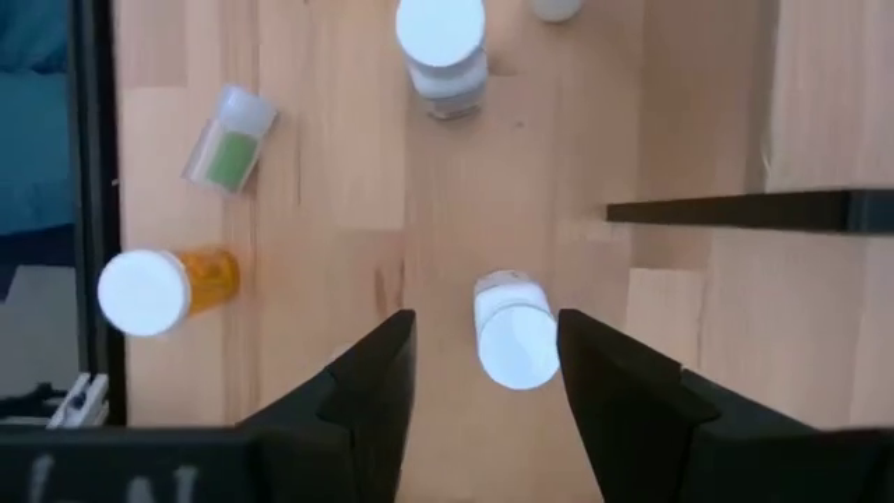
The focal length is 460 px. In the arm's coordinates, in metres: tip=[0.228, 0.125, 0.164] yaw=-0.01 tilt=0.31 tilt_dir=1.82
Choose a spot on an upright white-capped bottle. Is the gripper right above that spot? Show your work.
Upright white-capped bottle: at (516, 331)
Going straight down, the gripper lands at: (487, 264)
Offset right in the image ≈ 0.013 m
Offset up in the image ≈ -0.023 m
Image right, in the arm's axes = (cos(yaw), sin(yaw)) = (cos(-0.01), sin(-0.01)) = (1.000, -0.010)
Image up, in the arm's axes = (-sin(yaw), cos(yaw)) = (0.010, 1.000)
Move = offset right * image right + offset up * image up = 0.013 * (1.000, -0.010) + (-0.023) * (0.010, 1.000) = (0.013, -0.023) m
Target = tip + move = (0.228, 0.125) + (0.013, -0.023) = (0.241, 0.102) m
Distance to move = sqrt(0.013^2 + (-0.023)^2) = 0.026 m
Lined up (within 0.02 m)? 0.026 >= 0.02, so no
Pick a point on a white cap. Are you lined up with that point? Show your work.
White cap: at (159, 291)
Going straight down, the gripper lands at: (487, 264)
Offset right in the image ≈ -0.164 m
Offset up in the image ≈ -0.009 m
Image right, in the arm's axes = (cos(yaw), sin(yaw)) = (cos(-0.01), sin(-0.01)) = (1.000, -0.010)
Image up, in the arm's axes = (-sin(yaw), cos(yaw)) = (0.010, 1.000)
Move = offset right * image right + offset up * image up = -0.164 * (1.000, -0.010) + (-0.009) * (0.010, 1.000) = (-0.164, -0.007) m
Target = tip + move = (0.228, 0.125) + (-0.164, -0.007) = (0.064, 0.118) m
Distance to move = sqrt((-0.164)^2 + (-0.007)^2) = 0.164 m
Lined up (within 0.02 m)? 0.164 >= 0.02, so no
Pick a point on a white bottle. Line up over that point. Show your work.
White bottle: at (443, 50)
Going straight down, the gripper lands at: (487, 264)
Offset right in the image ≈ -0.020 m
Offset up in the image ≈ 0.100 m
Image right, in the arm's axes = (cos(yaw), sin(yaw)) = (cos(-0.01), sin(-0.01)) = (1.000, -0.010)
Image up, in the arm's axes = (-sin(yaw), cos(yaw)) = (0.010, 1.000)
Move = offset right * image right + offset up * image up = -0.020 * (1.000, -0.010) + 0.100 * (0.010, 1.000) = (-0.019, 0.100) m
Target = tip + move = (0.228, 0.125) + (-0.019, 0.100) = (0.209, 0.225) m
Distance to move = sqrt((-0.019)^2 + 0.100^2) = 0.102 m
Lined up before the move (within 0.02 m)? 0.102 >= 0.02, so no
